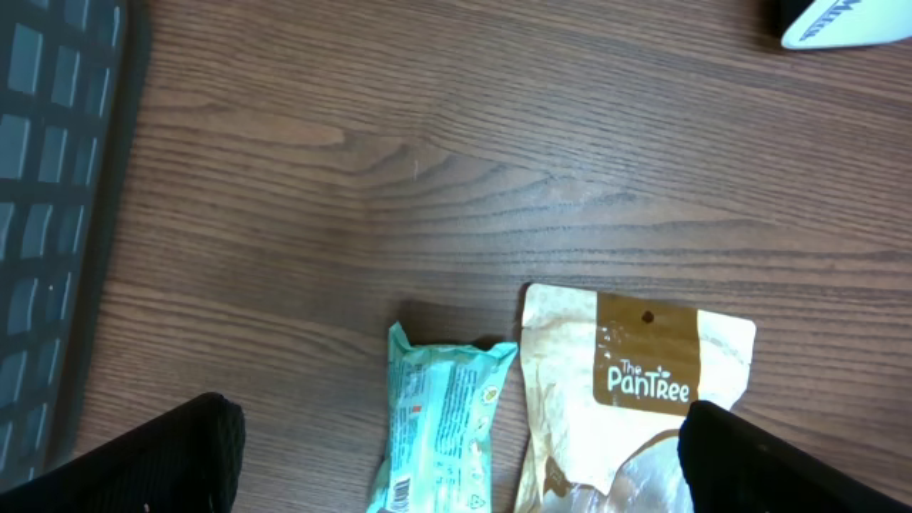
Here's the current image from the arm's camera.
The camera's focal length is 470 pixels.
Horizontally, the PanTree pouch located at column 624, row 356 is offset from the gripper to the right.
Along where the gripper points, the separation between its tips and the teal packet located at column 445, row 382 is 13.8 cm.
Moving straight along its axis, the tool tip reaches the level of the PanTree pouch located at column 624, row 356 after 15.1 cm.
